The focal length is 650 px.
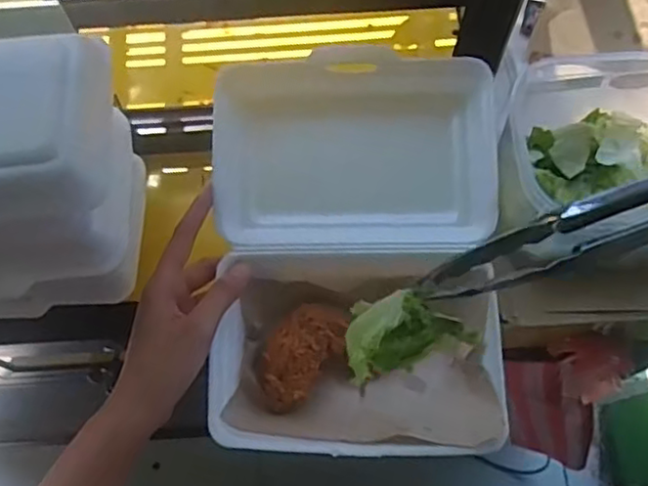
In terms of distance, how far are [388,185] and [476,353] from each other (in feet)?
0.431

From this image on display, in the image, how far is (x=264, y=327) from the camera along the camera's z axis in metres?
0.449

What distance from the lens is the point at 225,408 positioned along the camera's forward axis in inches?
16.16

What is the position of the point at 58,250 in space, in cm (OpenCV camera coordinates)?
(-17.3, 0.5, 42.3)

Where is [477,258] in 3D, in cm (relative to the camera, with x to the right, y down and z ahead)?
(7.7, 0.8, 33.1)

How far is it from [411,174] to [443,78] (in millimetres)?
70

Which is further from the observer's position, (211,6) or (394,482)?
(394,482)

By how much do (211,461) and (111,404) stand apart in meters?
0.943

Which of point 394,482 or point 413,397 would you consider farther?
point 394,482

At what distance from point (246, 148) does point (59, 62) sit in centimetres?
13.4

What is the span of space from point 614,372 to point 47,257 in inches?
19.39

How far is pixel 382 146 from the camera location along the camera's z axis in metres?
0.471

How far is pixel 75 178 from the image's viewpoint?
36.3 centimetres

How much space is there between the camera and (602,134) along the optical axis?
0.521m

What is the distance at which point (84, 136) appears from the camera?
369 millimetres

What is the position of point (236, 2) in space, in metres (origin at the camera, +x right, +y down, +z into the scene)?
(-0.067, -0.184, 0.496)

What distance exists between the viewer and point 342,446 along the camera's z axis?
0.402 m

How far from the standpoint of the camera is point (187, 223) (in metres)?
0.431

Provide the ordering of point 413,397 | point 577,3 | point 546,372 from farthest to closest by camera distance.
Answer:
1. point 546,372
2. point 577,3
3. point 413,397

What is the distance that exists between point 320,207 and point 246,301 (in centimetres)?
8.6

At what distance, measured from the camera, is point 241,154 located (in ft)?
1.501

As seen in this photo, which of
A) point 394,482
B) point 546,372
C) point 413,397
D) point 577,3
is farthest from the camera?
point 394,482

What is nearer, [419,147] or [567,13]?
[419,147]
